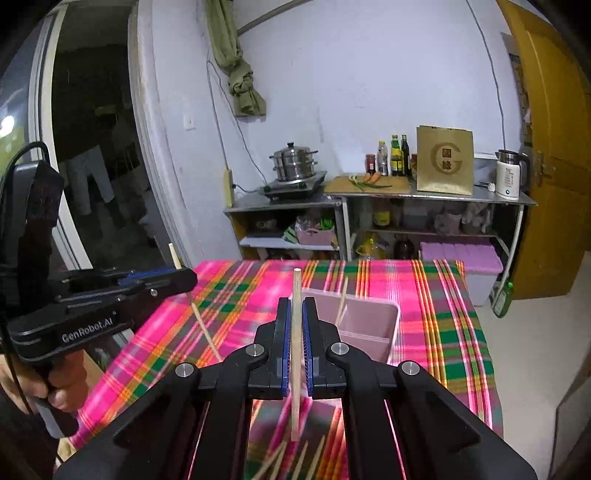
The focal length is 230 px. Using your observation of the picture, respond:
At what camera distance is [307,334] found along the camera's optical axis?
91mm

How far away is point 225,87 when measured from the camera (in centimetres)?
123.4

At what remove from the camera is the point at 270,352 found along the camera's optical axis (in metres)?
0.080

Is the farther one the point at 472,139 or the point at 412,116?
the point at 412,116

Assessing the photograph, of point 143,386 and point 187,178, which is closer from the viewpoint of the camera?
point 143,386

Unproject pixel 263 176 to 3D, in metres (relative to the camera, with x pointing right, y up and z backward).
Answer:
(-0.239, 0.554, -1.704)

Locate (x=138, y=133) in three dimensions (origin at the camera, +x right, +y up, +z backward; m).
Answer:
(-0.902, 0.664, -0.966)

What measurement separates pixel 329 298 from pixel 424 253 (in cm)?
111.8

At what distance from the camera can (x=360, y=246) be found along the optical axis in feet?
4.677

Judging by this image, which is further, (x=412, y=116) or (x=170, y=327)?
(x=412, y=116)

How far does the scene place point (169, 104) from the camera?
0.906m

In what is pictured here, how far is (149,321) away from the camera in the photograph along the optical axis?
508mm

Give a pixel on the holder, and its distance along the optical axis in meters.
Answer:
[372,317], 0.279 meters

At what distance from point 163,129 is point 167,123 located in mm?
36

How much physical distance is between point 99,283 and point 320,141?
1530 mm

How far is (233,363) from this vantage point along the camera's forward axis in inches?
2.80

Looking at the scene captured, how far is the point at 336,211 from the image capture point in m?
1.131

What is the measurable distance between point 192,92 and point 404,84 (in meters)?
1.278
